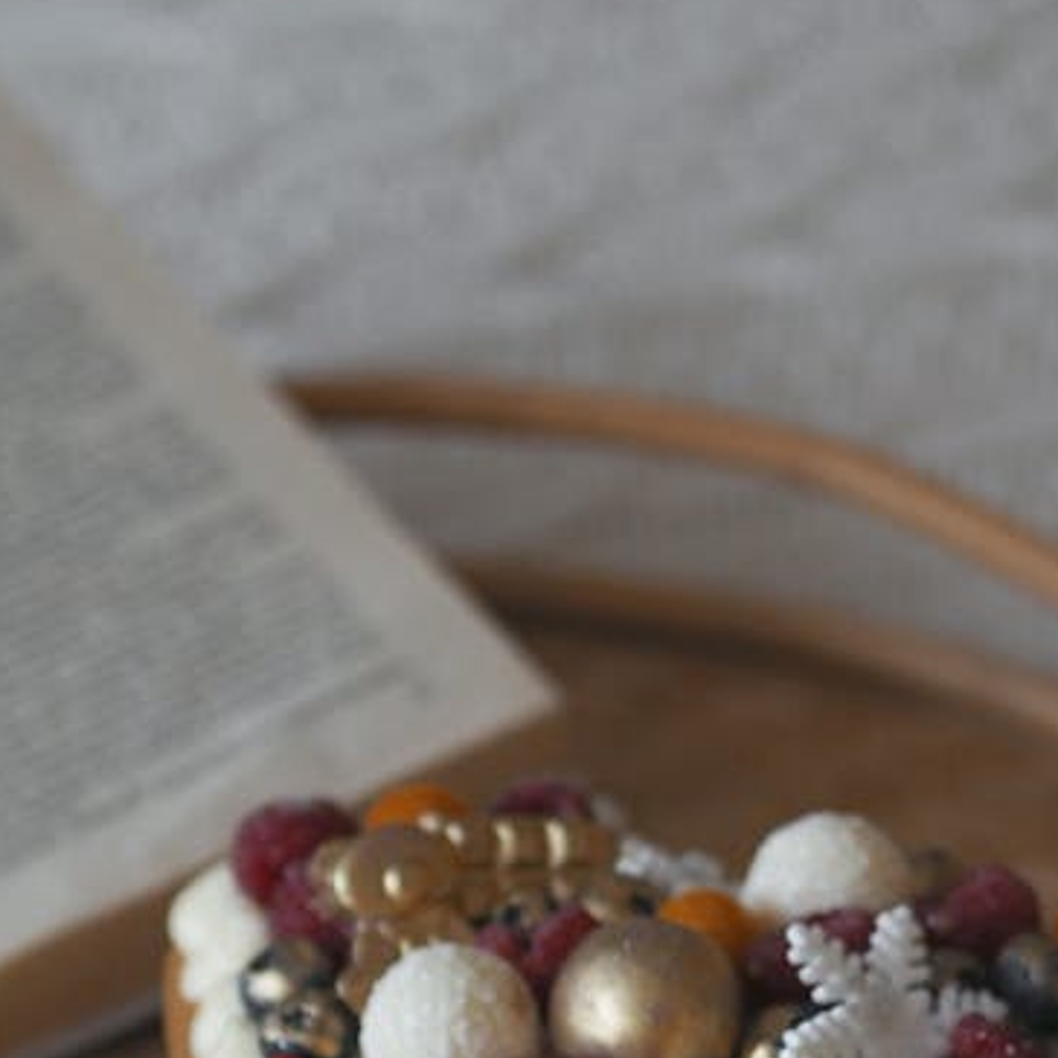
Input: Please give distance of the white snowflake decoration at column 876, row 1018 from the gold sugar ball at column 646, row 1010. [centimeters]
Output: It's about 3.4cm.
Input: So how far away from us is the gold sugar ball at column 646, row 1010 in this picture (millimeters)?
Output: Roughly 775mm.
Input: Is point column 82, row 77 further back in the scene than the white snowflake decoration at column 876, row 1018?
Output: Yep.
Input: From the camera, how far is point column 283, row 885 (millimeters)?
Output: 827mm from the camera.
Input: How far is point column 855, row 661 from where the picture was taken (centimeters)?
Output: Looks like 102.1cm.
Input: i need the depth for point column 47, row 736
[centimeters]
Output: Its depth is about 95.4cm.
